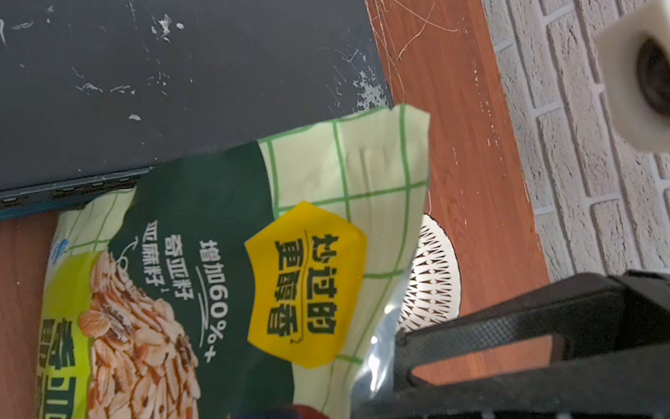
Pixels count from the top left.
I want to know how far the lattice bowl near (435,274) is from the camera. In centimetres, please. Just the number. 37.6
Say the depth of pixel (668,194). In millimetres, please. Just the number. 534
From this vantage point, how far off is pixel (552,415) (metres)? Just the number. 0.092
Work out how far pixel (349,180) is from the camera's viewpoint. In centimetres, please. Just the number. 10.9
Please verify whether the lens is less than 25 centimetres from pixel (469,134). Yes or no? No.
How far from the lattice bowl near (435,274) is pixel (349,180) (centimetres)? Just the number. 29.0
